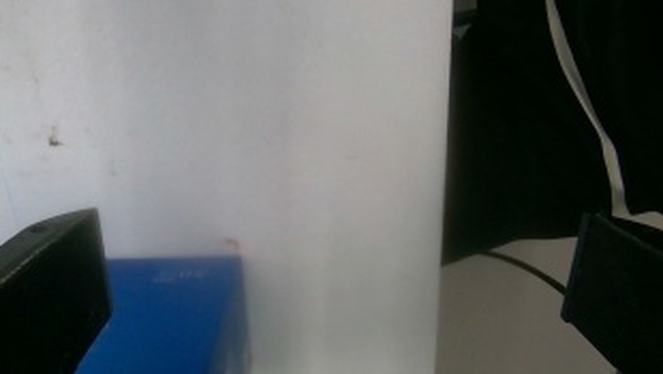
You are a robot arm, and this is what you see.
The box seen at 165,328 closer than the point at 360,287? Yes
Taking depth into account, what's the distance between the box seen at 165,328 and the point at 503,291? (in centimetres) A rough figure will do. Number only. 106
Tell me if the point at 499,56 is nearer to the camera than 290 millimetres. No
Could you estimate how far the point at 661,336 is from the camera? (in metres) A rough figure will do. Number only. 0.07
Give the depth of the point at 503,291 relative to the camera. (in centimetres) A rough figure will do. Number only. 115
